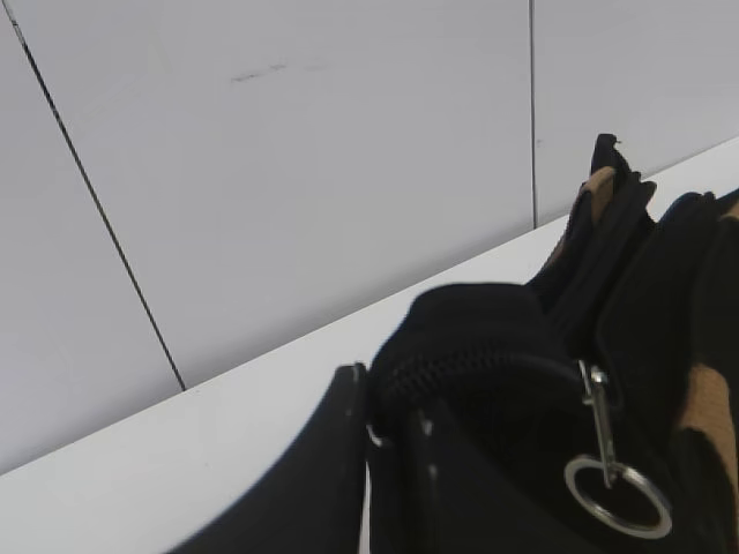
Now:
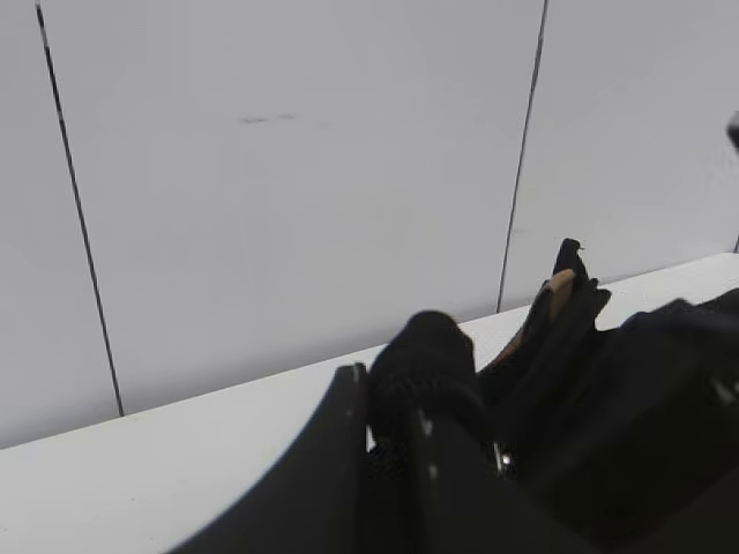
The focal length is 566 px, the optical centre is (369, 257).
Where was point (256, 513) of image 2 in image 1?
on the gripper
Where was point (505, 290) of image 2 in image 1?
[539, 204]
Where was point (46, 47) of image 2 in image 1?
[25, 45]
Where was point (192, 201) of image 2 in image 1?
[203, 172]
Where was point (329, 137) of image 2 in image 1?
[327, 80]
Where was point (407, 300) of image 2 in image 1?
[439, 233]
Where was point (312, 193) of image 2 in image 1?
[321, 141]
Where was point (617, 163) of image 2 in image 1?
[639, 46]
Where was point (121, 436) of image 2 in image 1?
[186, 409]
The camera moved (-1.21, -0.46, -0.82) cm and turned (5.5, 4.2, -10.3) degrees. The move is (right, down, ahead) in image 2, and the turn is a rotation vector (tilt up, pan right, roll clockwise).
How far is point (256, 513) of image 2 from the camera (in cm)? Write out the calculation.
Same point in image 1: it moves with the camera, so can't triangulate
Depth ≈ 6.8 cm
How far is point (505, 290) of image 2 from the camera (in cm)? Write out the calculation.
Same point in image 1: (539, 204)
Lens distortion: small
Without the rotation = (539, 204) rotated by (-5.5, -4.2, 10.3) degrees = (496, 286)
Disparity in x = 496 - 505 = -9 px, too small to triangulate
Depth ≈ 63.0 cm
